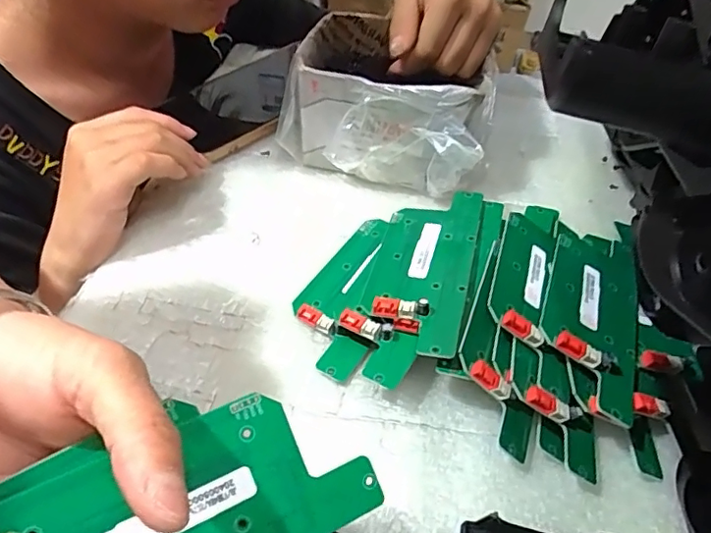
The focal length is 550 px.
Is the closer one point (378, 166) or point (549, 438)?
point (549, 438)

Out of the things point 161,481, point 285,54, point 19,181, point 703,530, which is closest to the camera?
point 161,481

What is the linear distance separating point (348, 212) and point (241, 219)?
2.86 inches

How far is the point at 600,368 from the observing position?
0.268 meters

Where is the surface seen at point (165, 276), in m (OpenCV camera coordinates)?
(-0.116, 0.006, 0.340)

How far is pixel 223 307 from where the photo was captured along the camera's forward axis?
0.324 metres

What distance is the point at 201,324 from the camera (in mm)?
319

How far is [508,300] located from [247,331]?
0.474 ft

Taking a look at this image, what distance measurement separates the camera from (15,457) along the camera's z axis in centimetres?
18.3

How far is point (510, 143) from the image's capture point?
1.428 feet

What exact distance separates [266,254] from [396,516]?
0.587 feet

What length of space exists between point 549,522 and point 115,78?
0.436 m

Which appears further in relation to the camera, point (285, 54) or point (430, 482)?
point (285, 54)

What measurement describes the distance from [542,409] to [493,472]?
0.039 m

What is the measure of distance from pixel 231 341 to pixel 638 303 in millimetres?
234

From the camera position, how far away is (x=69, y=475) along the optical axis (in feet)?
0.560

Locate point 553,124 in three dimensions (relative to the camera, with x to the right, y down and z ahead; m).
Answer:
(0.162, -0.116, 0.454)

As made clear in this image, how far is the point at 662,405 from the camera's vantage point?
10.60 inches

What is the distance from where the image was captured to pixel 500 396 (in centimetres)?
26.5

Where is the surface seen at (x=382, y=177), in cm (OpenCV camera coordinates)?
(1.9, -6.3, 39.3)

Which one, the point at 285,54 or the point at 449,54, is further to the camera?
the point at 285,54

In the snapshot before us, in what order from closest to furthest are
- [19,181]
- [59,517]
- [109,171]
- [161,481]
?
[161,481] → [59,517] → [109,171] → [19,181]

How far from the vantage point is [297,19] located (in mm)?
552
